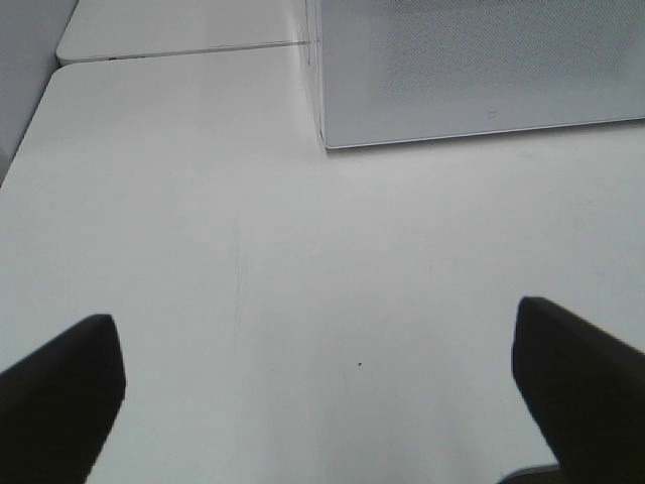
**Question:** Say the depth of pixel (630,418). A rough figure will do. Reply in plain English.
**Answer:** 8 cm from the camera.

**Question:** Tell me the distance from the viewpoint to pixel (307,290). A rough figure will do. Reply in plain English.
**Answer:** About 43 cm.

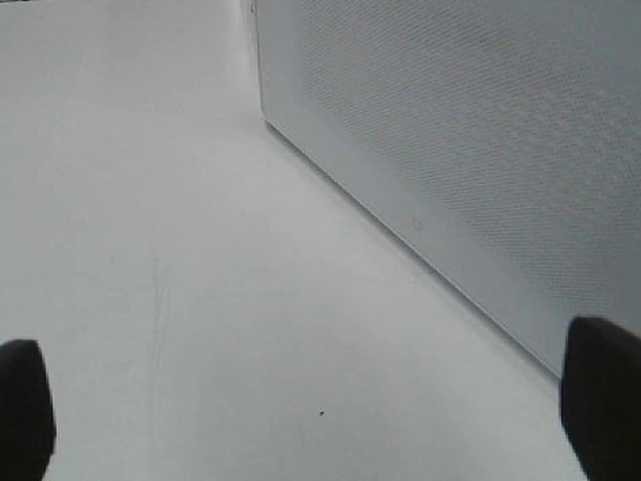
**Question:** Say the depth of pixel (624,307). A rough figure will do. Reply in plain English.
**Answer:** 32 cm from the camera.

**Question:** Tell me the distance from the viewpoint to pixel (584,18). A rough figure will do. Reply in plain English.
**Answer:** About 26 cm.

